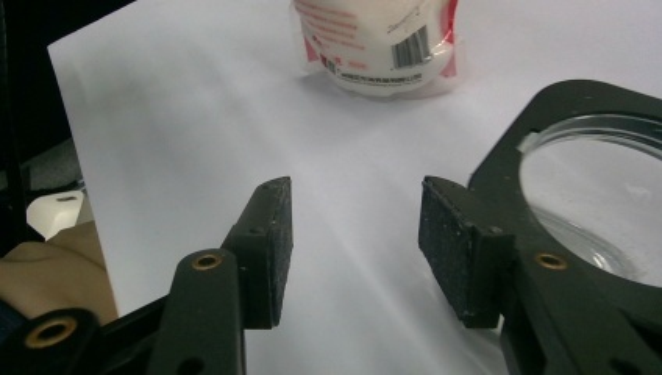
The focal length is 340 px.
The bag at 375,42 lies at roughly 18.7 centimetres from the camera.
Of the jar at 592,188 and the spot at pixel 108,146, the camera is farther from the spot at pixel 108,146.
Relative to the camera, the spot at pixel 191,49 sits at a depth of 32.5 centimetres.
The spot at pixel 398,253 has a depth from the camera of 18.1 centimetres.
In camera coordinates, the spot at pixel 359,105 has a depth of 24.4 centimetres.
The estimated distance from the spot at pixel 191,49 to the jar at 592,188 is 33.7 centimetres.
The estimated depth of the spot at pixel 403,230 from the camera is 18.8 centimetres.
